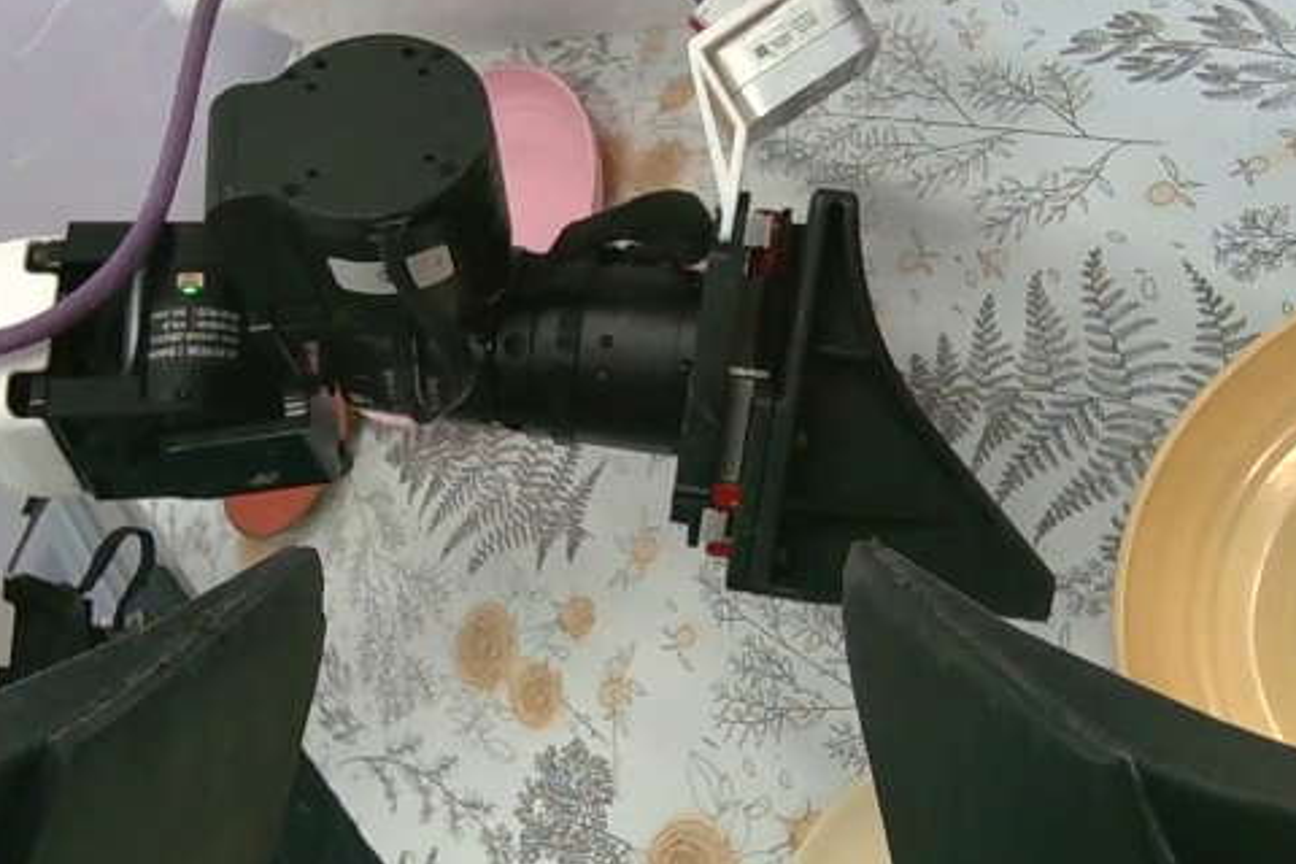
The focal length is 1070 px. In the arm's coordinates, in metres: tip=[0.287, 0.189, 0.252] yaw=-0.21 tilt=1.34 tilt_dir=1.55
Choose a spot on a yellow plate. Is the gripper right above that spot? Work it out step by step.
Yellow plate: pixel (1283, 606)
Where the gripper would land: (1089, 731)
Error right in the picture: about 0.058 m
Error up in the picture: about 0.028 m
Picture right, in the arm's axes = (cos(yaw), sin(yaw)) = (cos(-0.21), sin(-0.21)) = (0.978, -0.208)
Picture up, in the arm's axes = (-sin(yaw), cos(yaw)) = (0.208, 0.978)
Move = error right * picture right + error up * picture up = 0.058 * (0.978, -0.208) + 0.028 * (0.208, 0.978) = (0.063, 0.015) m
New position = tip + move = (0.287, 0.189) + (0.063, 0.015) = (0.350, 0.204) m
Distance to move = sqrt(0.063^2 + 0.015^2) = 0.065 m
Lined up (within 0.02 m)? 0.065 >= 0.02, so no
